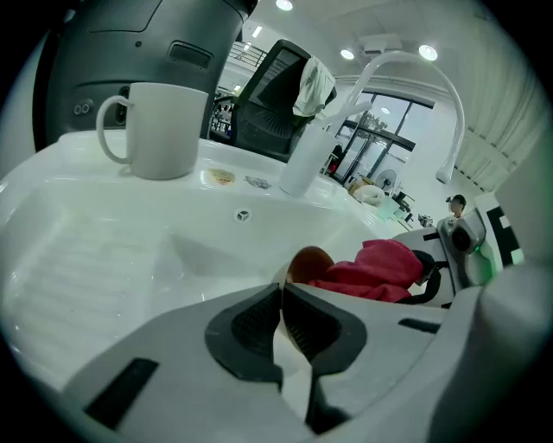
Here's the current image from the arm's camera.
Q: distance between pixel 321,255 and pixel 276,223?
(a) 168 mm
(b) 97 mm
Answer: (b)
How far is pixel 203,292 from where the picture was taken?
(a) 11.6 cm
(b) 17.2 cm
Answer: (b)
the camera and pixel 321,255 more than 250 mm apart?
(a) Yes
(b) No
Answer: (b)
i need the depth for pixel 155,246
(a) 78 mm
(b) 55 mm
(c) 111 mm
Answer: (c)
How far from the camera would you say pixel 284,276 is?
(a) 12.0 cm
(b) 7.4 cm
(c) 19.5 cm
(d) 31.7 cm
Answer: (a)
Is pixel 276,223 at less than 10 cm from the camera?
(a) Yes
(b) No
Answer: (b)
